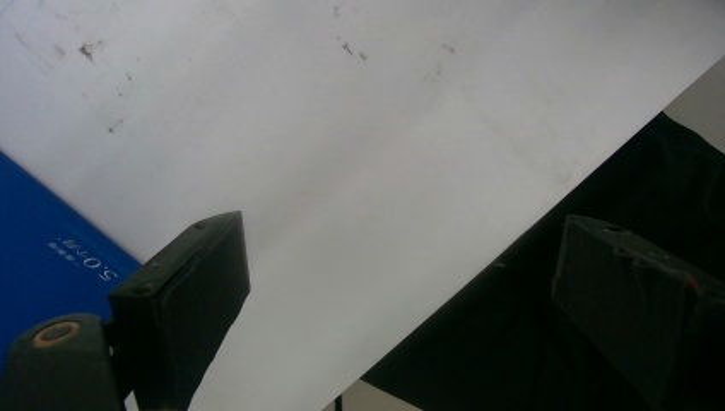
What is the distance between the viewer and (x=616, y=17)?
0.733 feet

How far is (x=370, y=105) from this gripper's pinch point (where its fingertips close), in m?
0.128

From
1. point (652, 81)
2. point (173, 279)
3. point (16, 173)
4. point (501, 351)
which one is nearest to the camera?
point (173, 279)

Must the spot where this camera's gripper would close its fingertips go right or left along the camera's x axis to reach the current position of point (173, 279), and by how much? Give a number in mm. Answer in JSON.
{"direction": "left", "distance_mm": 43}

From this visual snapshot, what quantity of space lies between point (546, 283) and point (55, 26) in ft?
1.360

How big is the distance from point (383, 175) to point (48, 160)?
0.196 m

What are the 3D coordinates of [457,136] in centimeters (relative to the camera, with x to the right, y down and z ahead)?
(5.9, -4.3, 23.0)

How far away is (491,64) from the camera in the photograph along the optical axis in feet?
0.732

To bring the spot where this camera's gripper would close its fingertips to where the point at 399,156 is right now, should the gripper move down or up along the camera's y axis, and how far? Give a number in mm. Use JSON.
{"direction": "up", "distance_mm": 38}

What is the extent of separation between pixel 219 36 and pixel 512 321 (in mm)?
343

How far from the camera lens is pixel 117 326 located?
6.0 centimetres

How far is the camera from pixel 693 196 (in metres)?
0.307

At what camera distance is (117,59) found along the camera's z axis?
20.5 cm

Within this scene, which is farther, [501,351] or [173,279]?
[501,351]

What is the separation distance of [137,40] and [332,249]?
0.534 ft

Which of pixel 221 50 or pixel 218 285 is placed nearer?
pixel 218 285

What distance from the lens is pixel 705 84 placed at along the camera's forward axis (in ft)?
0.911

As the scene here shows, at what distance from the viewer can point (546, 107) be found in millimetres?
231

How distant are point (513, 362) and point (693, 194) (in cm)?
21.2

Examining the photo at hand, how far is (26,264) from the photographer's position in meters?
0.169

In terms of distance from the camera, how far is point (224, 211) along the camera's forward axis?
228 mm

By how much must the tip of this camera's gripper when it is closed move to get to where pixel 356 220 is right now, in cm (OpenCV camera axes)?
(-1.4, 0.1, 12.2)

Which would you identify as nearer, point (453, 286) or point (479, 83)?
point (479, 83)

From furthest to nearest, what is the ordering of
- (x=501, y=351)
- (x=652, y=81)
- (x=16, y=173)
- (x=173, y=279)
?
(x=501, y=351)
(x=652, y=81)
(x=16, y=173)
(x=173, y=279)

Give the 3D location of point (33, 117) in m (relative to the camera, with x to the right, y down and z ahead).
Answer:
(-0.186, -0.050, 0.208)

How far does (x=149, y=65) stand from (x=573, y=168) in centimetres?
26.5

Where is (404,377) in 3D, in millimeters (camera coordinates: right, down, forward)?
(40, 165, 356)
